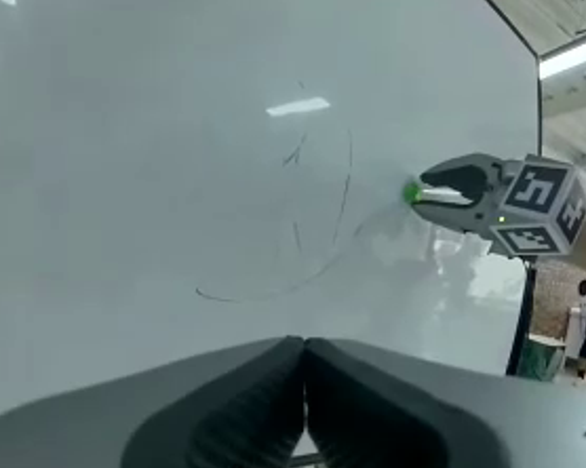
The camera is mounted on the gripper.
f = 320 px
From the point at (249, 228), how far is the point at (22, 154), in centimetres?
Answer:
About 23.2cm.
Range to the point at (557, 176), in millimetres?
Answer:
The depth is 247mm.
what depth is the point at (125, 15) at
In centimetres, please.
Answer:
It's about 24.5cm away.
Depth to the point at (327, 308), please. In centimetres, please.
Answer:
The point at (327, 308) sits about 40.3cm away.
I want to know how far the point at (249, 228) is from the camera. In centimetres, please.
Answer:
Somewhere near 34.0cm.
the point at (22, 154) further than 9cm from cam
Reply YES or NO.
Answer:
YES
